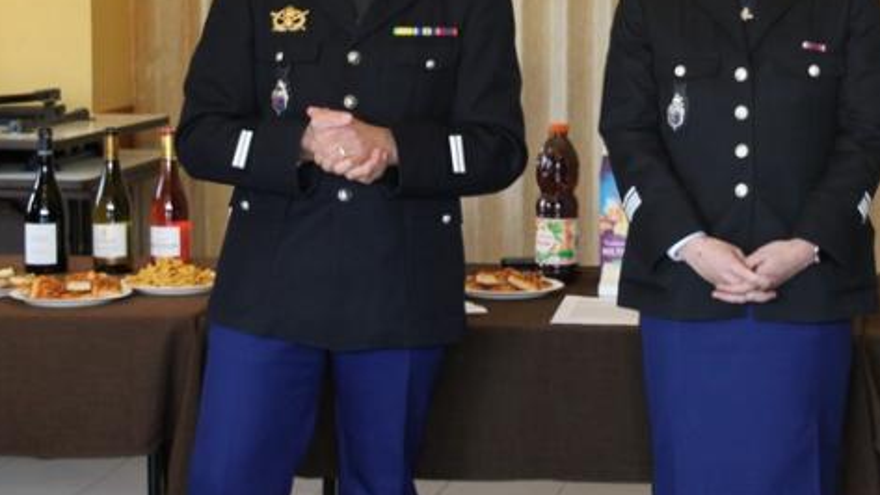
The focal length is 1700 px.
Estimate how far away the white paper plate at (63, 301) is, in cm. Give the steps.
Endpoints: (9, 296), (131, 295)
Physical span ~ 23.2 cm
Span in the image = sqrt((131 - 9)**2 + (296 - 295)**2) = 122 px
Distance = focal length * physical span / span in the image = 1700 * 23.2 / 122 = 323.3 cm
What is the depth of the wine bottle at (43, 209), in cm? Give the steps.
Endpoints: (45, 127), (45, 274)
Physical span ~ 31.2 cm
Span in the image = 274 - 127 = 147 px
Distance = focal length * physical span / span in the image = 1700 * 31.2 / 147 = 360.8 cm
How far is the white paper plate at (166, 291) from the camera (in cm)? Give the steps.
Endpoints: (133, 290), (211, 290)
Physical span ~ 15.5 cm
Span in the image = 211 - 133 = 78 px
Distance = focal length * physical span / span in the image = 1700 * 15.5 / 78 = 337.8 cm
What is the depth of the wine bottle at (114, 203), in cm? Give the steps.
Endpoints: (112, 132), (112, 273)
Physical span ~ 30.6 cm
Span in the image = 273 - 132 = 141 px
Distance = focal length * physical span / span in the image = 1700 * 30.6 / 141 = 368.9 cm
